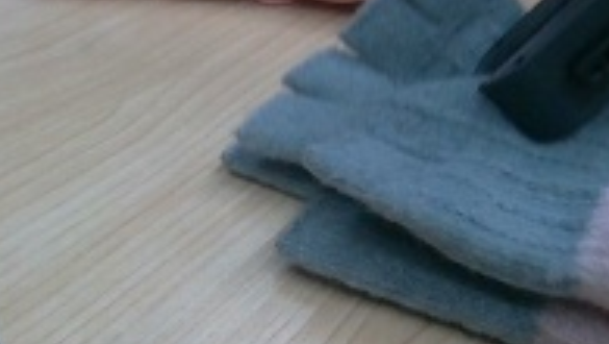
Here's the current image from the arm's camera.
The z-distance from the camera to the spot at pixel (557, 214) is 15.5 centimeters.
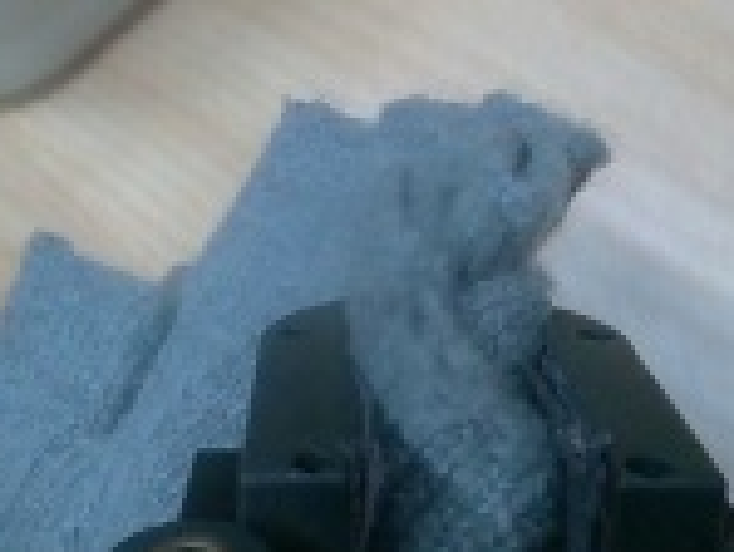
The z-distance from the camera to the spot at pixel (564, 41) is 23.6 centimeters.
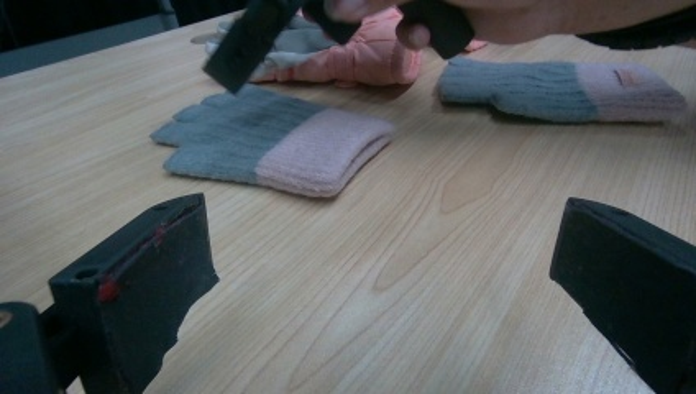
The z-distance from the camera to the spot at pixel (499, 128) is 24.4 centimeters.
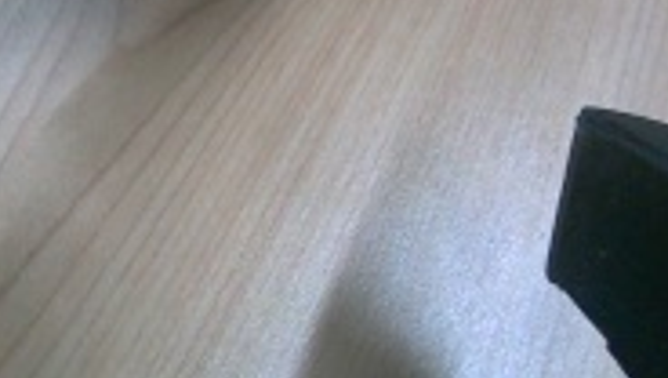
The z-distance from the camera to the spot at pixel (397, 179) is 13.4 centimeters.
